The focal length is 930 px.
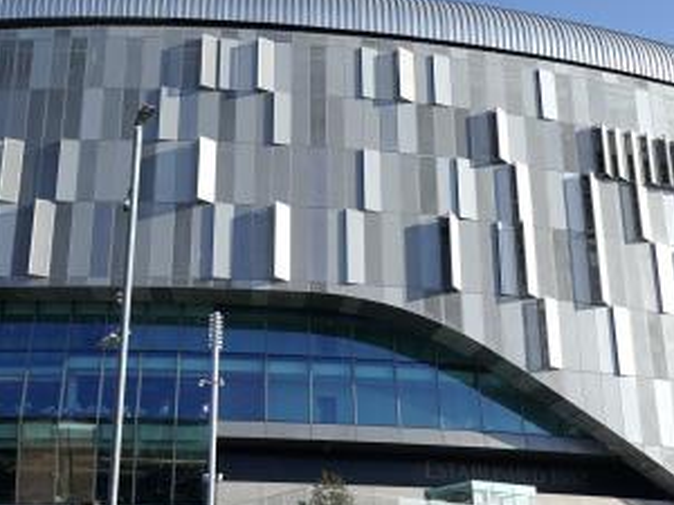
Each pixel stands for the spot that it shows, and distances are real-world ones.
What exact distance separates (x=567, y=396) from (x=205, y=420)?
16148mm

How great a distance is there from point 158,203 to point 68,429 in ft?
35.5

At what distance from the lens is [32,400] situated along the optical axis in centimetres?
3991

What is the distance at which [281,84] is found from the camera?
4588 centimetres

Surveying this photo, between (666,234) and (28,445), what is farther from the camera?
(666,234)

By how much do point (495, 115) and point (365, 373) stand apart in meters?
14.8

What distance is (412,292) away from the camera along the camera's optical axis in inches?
1656

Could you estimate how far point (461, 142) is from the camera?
46.2 m

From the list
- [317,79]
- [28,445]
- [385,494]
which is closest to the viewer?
[385,494]

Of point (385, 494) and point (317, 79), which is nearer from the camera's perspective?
point (385, 494)

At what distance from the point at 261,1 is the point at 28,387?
22.1 meters

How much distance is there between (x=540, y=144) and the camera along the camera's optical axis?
155 ft

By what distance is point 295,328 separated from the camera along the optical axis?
4266cm

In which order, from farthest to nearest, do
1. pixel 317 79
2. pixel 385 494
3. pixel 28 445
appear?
pixel 317 79 > pixel 28 445 > pixel 385 494

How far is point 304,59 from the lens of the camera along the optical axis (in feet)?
153

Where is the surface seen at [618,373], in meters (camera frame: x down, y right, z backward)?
(5.65, 12.97, -42.71)

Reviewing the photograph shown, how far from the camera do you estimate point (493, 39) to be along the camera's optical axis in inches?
1951

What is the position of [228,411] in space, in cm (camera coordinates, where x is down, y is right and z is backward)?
(695, -475, -3973)

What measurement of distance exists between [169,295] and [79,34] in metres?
14.1

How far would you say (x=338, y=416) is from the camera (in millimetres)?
40221

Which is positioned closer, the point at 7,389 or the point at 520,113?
the point at 7,389

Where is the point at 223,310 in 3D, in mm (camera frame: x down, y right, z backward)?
(2785, -5313, -43195)

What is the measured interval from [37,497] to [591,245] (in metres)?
28.1
